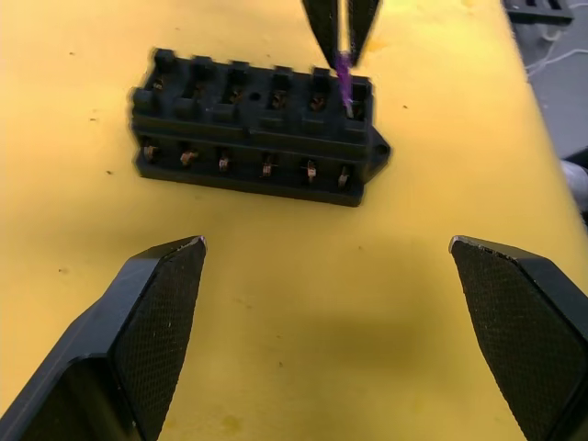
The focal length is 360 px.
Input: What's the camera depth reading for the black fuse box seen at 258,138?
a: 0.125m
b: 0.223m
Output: a
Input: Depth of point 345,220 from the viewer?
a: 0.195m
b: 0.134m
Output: b
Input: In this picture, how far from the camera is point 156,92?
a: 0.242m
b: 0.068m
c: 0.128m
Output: c
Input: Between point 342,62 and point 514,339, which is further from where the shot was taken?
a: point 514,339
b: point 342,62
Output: b
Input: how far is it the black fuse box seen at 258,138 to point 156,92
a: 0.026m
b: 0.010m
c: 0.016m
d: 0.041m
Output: d
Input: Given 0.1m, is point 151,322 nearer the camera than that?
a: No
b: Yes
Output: b
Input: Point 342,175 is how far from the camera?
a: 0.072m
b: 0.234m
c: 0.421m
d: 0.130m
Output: d
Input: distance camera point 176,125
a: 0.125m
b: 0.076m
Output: a
